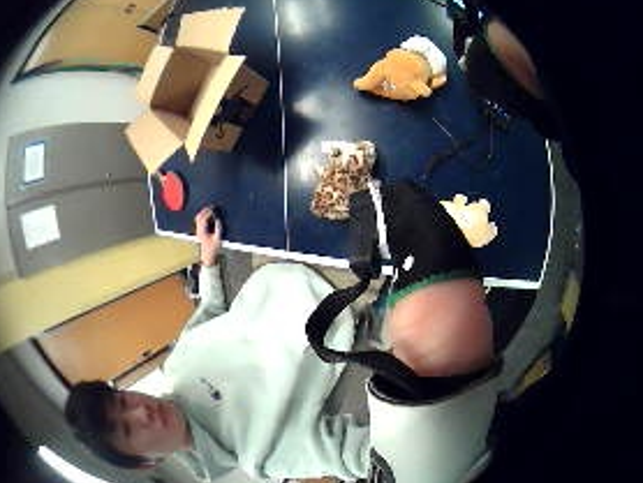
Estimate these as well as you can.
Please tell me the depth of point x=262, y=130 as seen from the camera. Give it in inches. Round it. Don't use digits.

Fifteen inches.

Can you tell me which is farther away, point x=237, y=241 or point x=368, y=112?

Point x=237, y=241.

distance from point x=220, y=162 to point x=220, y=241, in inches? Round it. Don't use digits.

Ten inches.

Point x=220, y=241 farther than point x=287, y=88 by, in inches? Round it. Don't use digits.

Six inches.

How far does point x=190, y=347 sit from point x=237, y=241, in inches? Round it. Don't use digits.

Thirteen inches.

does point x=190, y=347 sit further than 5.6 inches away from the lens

Yes.

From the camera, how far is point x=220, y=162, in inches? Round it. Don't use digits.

Seventeen inches.

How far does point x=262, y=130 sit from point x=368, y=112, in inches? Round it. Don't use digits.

Ten inches.

